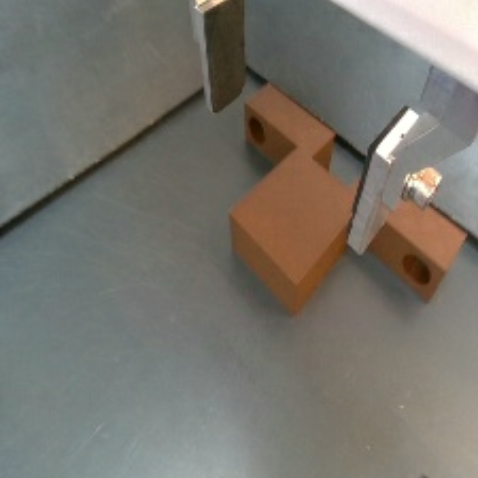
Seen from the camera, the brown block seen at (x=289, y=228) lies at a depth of 21 centimeters.
